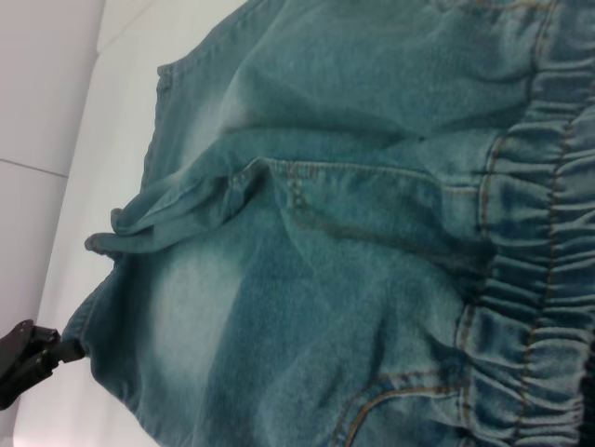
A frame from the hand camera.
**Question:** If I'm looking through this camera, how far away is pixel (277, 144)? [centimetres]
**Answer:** 33.1 cm.

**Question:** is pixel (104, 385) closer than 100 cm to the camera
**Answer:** yes

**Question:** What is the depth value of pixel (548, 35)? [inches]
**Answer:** Maybe 8.6 in.

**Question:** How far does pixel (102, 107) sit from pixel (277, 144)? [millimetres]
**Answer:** Best guess: 526 mm.

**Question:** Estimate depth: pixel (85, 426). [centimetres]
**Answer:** Around 55.6 cm.

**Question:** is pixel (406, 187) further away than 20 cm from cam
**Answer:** yes

